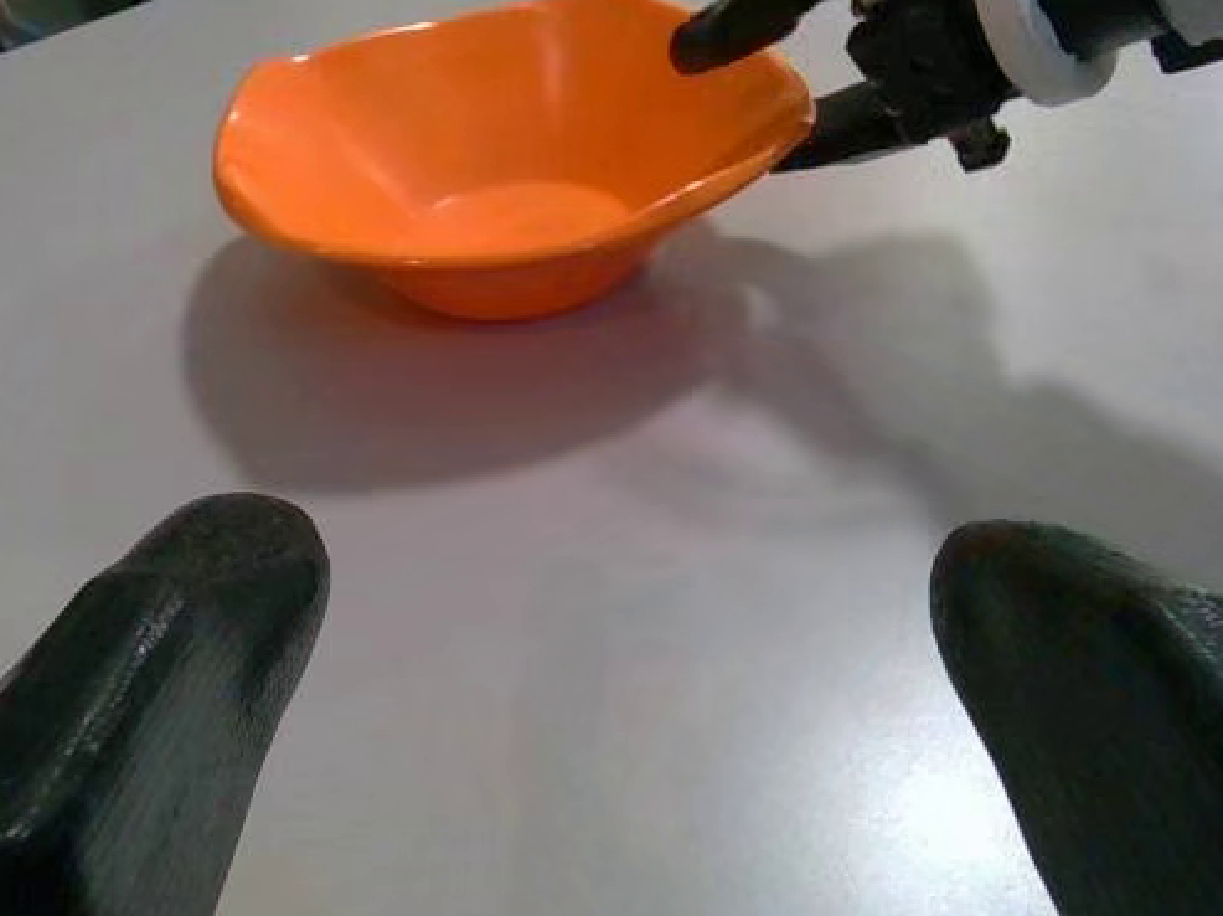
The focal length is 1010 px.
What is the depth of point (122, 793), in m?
0.062
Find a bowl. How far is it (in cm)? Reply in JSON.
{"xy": [494, 160], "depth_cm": 38.9}
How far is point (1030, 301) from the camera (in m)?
0.296
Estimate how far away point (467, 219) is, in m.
0.376
